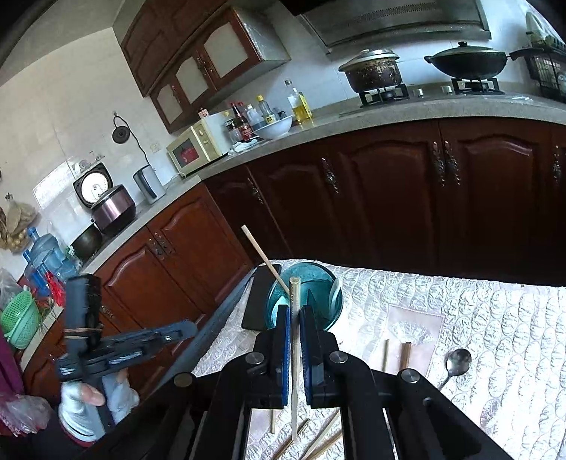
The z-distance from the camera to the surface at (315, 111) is 1207 mm.
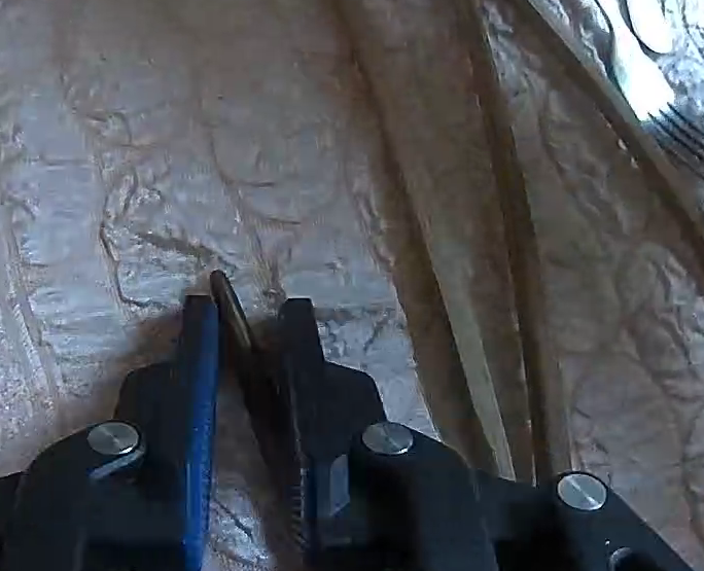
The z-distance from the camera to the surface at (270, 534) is 118 mm.
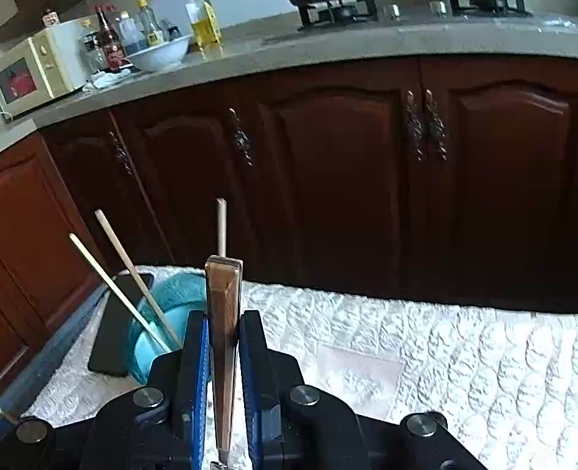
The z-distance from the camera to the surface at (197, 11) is 1034 mm.
